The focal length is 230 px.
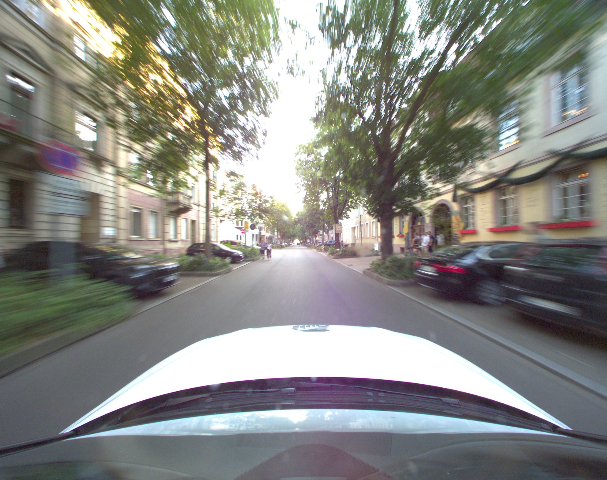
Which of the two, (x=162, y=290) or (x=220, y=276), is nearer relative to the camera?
(x=162, y=290)

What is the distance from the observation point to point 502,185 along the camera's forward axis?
1075cm

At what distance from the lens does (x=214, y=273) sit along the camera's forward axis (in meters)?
10.4

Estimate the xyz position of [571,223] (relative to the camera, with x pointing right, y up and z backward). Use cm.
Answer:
(912, 50, -785)

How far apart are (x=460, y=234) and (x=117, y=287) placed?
15.7m

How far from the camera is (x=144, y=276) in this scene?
5854mm

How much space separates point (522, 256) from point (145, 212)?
18.4m

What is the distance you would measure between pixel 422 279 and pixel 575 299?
2.98 metres

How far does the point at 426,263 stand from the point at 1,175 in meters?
13.8

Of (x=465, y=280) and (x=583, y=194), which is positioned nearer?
(x=465, y=280)

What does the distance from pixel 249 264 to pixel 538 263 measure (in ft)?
50.2

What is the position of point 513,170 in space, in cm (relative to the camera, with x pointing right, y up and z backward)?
(919, 298, -1015)

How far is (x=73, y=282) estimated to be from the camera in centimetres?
436

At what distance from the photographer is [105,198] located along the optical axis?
11.7m

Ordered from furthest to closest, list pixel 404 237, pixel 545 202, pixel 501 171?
1. pixel 404 237
2. pixel 501 171
3. pixel 545 202

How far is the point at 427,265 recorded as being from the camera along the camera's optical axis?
5.88 metres

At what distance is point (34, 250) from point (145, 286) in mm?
2998

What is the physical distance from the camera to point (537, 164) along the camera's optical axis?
9.16 m

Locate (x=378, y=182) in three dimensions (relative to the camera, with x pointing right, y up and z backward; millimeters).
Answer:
(2925, 2280, -9404)

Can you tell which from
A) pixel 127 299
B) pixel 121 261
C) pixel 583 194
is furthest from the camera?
pixel 583 194

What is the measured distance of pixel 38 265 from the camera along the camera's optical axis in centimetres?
569

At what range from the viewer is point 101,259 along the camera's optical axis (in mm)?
5766

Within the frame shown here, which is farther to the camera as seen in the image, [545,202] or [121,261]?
[545,202]
